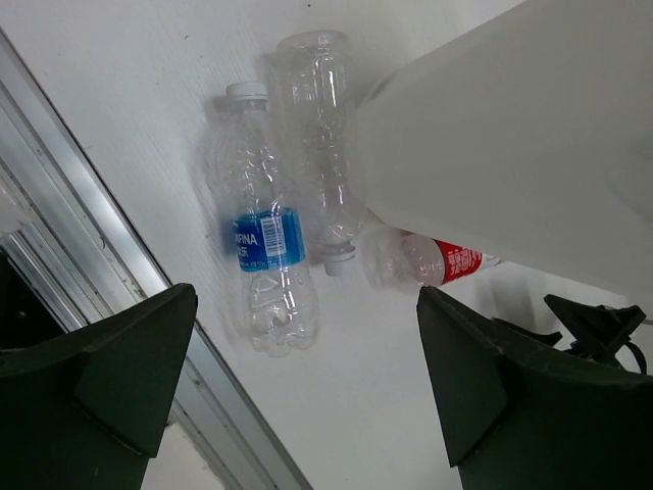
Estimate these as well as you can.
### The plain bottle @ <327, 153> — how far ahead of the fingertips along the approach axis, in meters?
Roughly 0.217 meters.

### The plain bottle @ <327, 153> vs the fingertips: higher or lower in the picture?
Higher.

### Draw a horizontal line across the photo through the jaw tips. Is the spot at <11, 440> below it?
Yes.

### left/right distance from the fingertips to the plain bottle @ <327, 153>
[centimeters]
Right: 1.1 centimeters.

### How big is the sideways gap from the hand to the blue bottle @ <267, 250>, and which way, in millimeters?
Left: 36 millimeters.

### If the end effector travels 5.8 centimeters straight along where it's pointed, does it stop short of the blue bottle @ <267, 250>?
Yes.

